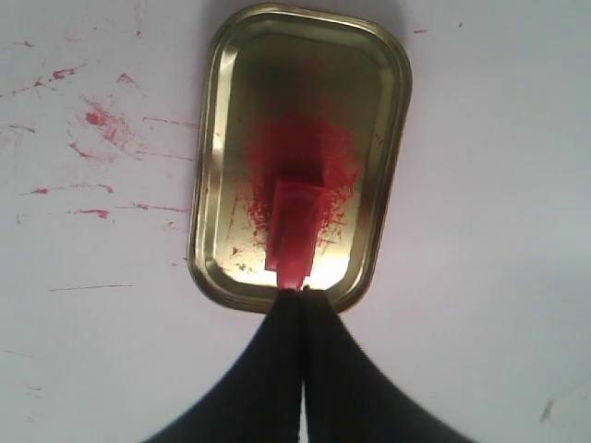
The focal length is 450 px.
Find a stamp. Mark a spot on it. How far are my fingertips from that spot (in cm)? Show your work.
Where the fingertips would meet: at (300, 322), depth ≈ 12.0 cm
Stamp: at (295, 231), depth ≈ 19.2 cm
Forward = object depth − fingertip depth = 19.2 − 12.0 = 7.2 cm
Right of the fingertips ≈ -0.1 cm
Down from the fingertips ≈ -1.9 cm
Straight-line distance = √(forward² + right² + down²) = √(7.2² + (-0.1)² + (-1.9)²) = 7.4 cm
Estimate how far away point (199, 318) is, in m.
0.22
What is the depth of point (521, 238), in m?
0.21
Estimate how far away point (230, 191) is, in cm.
20.4
